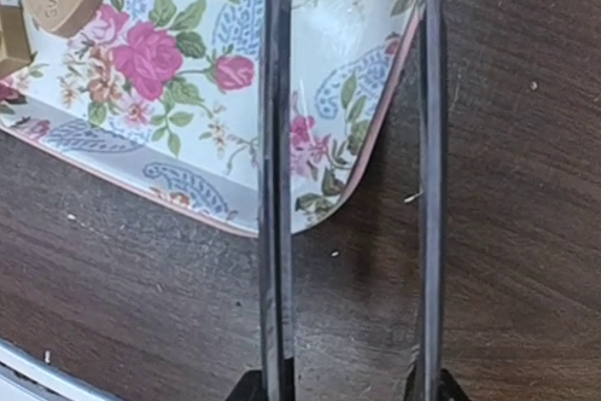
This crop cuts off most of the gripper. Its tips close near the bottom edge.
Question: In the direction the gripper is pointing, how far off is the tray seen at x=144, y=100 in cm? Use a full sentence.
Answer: Only counting the approach direction, the tray seen at x=144, y=100 is forward of the fingertip plane by 8.2 cm.

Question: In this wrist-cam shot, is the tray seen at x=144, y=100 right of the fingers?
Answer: nope

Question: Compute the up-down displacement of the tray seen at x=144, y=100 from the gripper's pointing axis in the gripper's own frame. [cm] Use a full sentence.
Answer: The vertical component of the tray seen at x=144, y=100's offset from the gripper axis, in the wrist image, is 3.6 cm up.

